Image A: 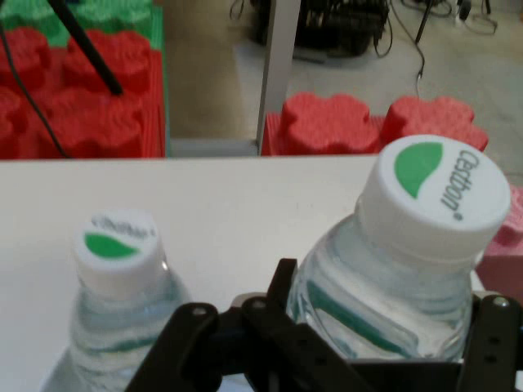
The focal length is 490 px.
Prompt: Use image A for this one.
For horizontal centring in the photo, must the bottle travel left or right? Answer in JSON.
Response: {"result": "right"}

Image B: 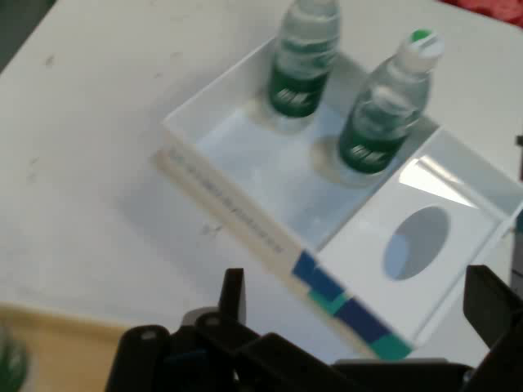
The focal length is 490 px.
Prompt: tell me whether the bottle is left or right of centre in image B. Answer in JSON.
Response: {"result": "right"}

